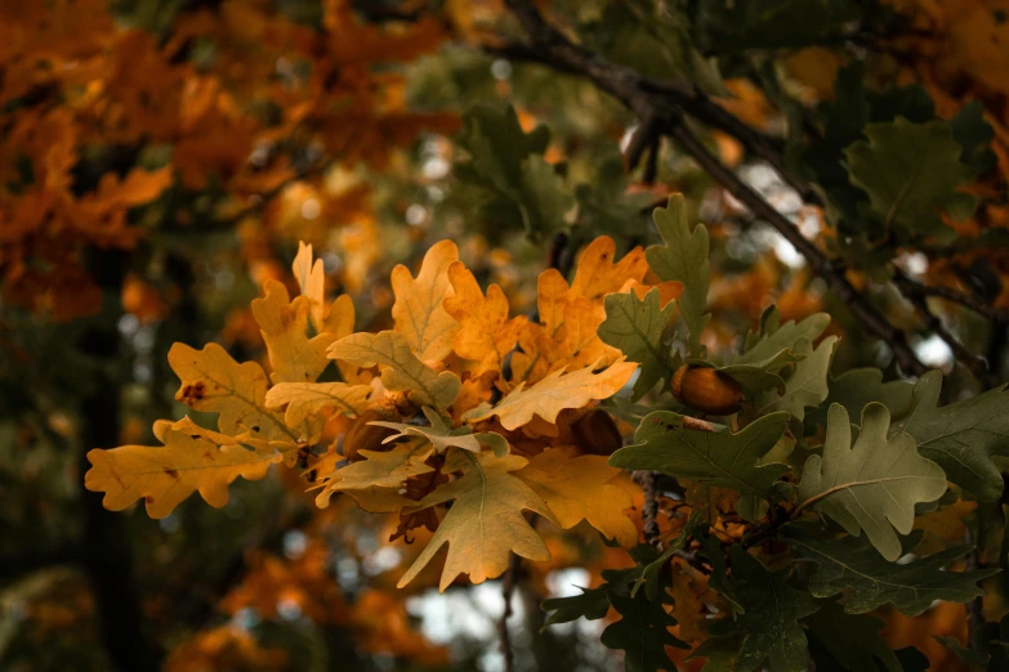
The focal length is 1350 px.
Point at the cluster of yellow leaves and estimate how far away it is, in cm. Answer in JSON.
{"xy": [415, 407], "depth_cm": 50.6}
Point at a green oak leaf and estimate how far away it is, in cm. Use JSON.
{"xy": [880, 573], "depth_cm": 48.0}
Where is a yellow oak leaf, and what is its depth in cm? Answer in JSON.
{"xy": [177, 469], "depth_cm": 50.6}
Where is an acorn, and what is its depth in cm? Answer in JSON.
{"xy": [708, 390], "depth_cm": 50.3}
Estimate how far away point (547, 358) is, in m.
0.517
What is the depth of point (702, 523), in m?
0.493
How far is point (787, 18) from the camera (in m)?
0.674
